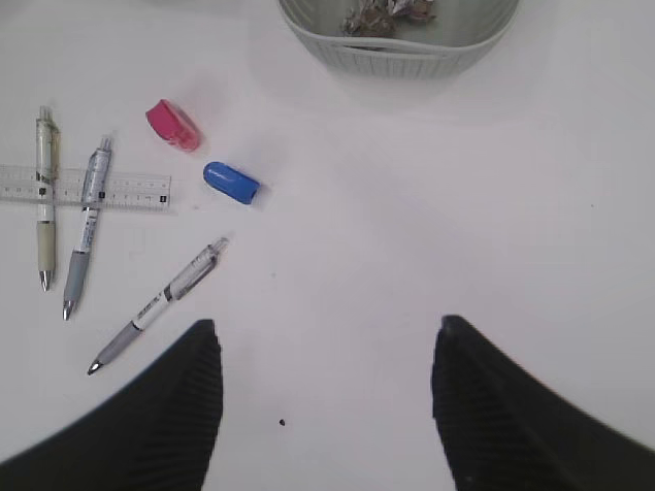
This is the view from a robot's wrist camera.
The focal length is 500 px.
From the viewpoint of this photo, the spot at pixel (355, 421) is 38.9 cm away.
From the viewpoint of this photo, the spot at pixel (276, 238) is 39.7 cm away.
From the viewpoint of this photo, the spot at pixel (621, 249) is 36.9 cm away.
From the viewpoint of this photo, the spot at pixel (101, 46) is 41.6 cm away.
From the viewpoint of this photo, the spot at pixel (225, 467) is 40.1 cm away.
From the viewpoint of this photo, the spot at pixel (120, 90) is 41.3 cm away.
